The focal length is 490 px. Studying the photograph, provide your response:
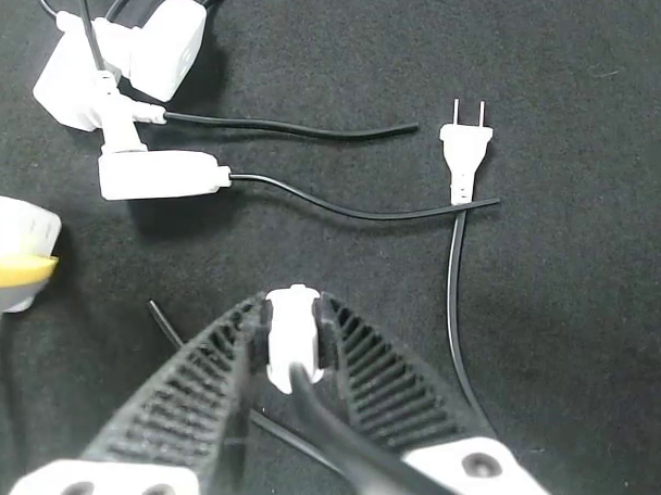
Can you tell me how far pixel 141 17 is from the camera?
0.912 feet

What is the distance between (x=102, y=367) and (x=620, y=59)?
0.976 feet

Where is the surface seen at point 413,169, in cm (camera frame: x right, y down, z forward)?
(4.1, -3.9, 24.5)

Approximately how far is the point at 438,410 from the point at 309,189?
0.167 meters

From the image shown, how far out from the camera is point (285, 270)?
23.5cm

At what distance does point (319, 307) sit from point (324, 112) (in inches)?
5.94

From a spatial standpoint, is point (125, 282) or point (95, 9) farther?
point (95, 9)

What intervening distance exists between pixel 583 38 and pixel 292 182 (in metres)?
0.170

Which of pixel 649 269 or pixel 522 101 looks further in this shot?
pixel 522 101

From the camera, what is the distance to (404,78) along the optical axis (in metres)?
0.259

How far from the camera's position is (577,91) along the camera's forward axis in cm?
25.2

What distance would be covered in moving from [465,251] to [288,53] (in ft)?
0.464

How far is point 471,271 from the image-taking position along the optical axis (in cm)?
23.1

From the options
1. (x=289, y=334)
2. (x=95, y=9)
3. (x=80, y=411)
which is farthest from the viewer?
(x=95, y=9)

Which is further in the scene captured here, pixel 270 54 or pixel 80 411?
pixel 270 54

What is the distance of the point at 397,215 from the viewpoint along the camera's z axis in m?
0.238

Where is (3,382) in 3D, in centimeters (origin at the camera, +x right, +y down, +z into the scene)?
(-15.1, 6.3, 22.8)

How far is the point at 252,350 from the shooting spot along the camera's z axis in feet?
0.389

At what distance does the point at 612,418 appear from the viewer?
0.693 feet

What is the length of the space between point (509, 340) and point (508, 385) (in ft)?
0.065

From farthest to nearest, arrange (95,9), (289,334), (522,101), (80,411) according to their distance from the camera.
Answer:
(95,9)
(522,101)
(80,411)
(289,334)

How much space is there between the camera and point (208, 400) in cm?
9.5

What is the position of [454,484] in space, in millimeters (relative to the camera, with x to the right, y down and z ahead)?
(19, 36, 77)
